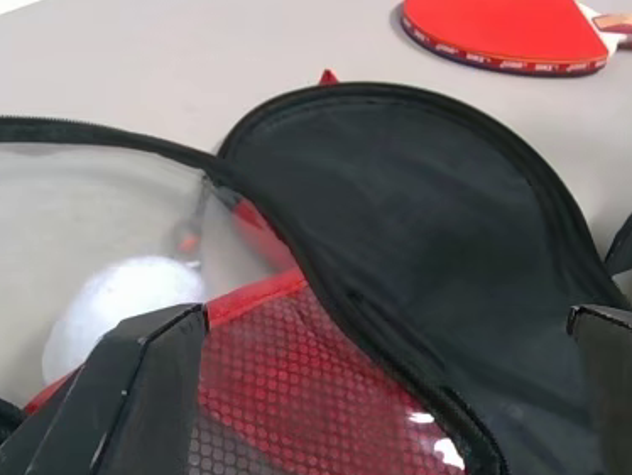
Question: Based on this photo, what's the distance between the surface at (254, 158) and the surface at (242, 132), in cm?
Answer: 2.2 cm

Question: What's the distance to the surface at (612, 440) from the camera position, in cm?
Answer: 8.8 cm

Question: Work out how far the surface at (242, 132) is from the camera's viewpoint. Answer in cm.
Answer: 35.4 cm

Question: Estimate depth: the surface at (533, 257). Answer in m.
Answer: 0.301 m

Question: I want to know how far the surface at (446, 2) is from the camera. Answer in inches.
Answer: 20.7 in

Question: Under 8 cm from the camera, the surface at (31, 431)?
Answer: Yes

